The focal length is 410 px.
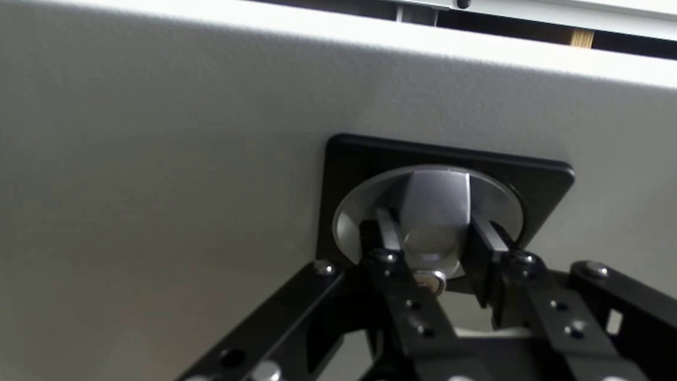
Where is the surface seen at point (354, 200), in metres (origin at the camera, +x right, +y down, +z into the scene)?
(0.006, 0.004, 0.162)

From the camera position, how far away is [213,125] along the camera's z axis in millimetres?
153

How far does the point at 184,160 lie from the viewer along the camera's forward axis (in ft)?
0.53

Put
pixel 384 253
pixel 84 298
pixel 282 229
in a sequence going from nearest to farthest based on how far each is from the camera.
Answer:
pixel 384 253 < pixel 282 229 < pixel 84 298

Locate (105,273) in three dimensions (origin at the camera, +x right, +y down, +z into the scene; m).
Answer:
(-0.107, 0.038, 0.193)

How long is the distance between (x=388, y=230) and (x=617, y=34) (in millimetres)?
498

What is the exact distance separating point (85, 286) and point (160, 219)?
0.191ft

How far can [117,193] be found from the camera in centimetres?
17.0

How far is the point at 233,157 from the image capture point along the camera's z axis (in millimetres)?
160

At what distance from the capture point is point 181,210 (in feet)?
0.57

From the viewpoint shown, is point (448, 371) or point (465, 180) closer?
point (448, 371)

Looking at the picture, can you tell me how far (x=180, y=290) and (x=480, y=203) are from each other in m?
0.14

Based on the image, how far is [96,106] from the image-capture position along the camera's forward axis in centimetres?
15.1

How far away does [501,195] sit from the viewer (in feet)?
0.52

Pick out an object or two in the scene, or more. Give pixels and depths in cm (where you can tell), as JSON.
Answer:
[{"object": "grey cabinet door", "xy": [146, 118], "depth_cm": 15.2}, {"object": "small round lock", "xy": [430, 282]}, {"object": "raised silver door handle", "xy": [436, 196], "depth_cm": 15.5}, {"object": "black plate", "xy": [353, 155], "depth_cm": 15.3}]

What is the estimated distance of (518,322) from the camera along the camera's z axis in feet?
0.35

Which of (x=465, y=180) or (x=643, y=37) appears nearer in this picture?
(x=465, y=180)

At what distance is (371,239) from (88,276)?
0.14m
